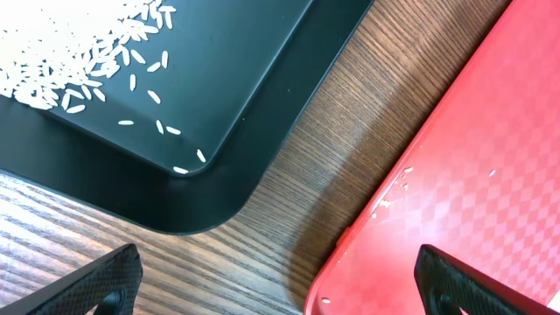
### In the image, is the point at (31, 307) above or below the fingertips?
The point at (31, 307) appears below the fingertips in the image.

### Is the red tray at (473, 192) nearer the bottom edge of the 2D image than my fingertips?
No.

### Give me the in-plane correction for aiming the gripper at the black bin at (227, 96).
The planar move that aligns the end effector with the black bin at (227, 96) is 2.6 centimetres left and 3.8 centimetres up.

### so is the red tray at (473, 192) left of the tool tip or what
No

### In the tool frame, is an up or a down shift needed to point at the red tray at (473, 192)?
In the end effector's frame, pointing straight at the red tray at (473, 192) requires the gripper to move down.

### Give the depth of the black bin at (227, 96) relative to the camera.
Relative to the camera, the black bin at (227, 96) sits at a depth of 13.8 centimetres.

